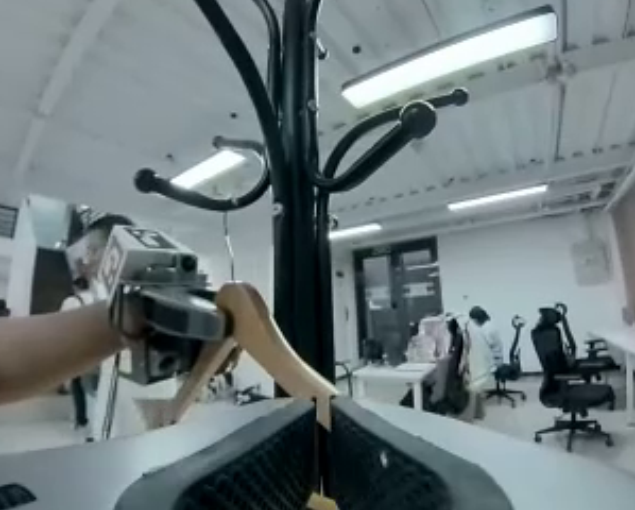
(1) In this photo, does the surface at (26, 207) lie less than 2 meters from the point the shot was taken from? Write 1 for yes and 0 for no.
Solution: 0
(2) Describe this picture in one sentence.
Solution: In a bright office, a gripper's jaws reach toward a wooden hanger on a black coat stand, while a person's arm with a device at the hand is beside it and desks and chairs are in the background.
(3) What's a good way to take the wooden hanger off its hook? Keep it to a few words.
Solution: Grip the wood, lift, then unhook.
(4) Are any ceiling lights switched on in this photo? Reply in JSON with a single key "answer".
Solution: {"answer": "yes"}
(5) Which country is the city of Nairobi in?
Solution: Nairobi is in Kenya.
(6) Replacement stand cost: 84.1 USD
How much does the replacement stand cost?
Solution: 84.1 USD
